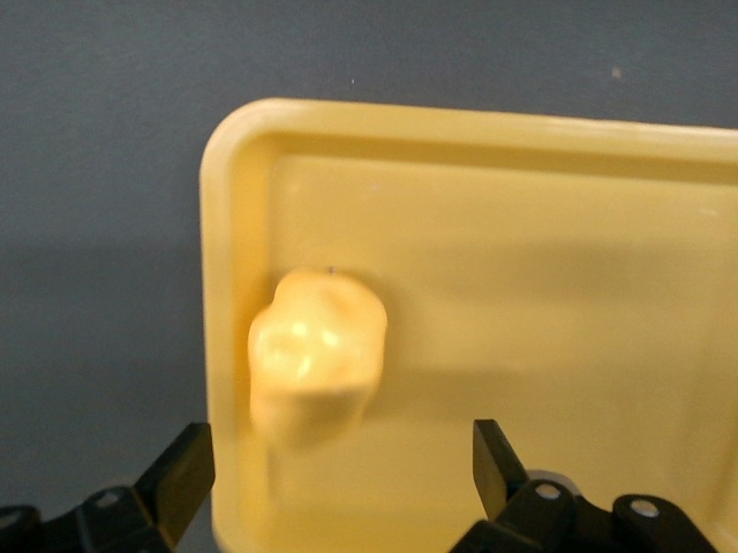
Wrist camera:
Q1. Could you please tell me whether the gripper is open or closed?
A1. It is open.

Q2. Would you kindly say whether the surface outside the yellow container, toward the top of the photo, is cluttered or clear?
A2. It is clear, apart from a few tiny specks.

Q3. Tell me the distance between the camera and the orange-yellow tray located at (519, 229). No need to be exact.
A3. 23 centimeters

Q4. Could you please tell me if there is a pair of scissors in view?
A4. No, there are no scissors in view.

